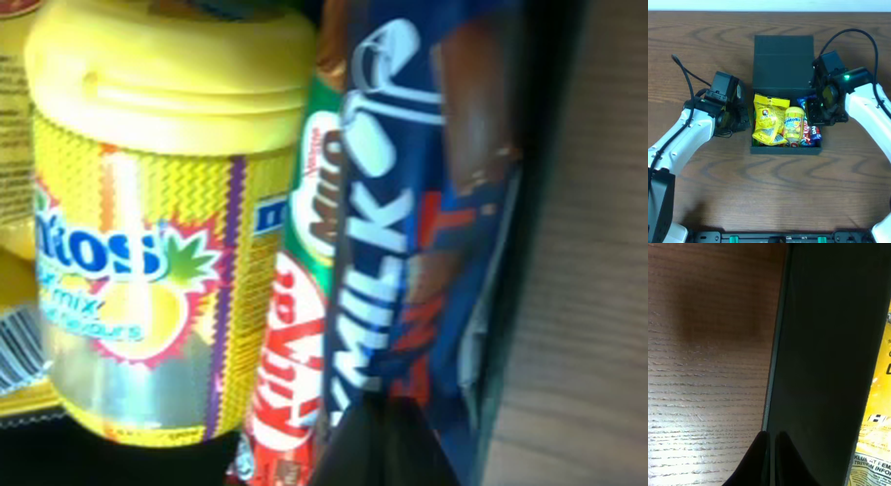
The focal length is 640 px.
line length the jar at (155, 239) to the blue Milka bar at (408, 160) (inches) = 2
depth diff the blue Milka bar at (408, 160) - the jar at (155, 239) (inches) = -1
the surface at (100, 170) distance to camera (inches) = 4
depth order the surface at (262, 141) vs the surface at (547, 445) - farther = surface at (547, 445)
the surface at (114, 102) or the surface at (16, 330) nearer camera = surface at (114, 102)
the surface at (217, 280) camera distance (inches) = 5
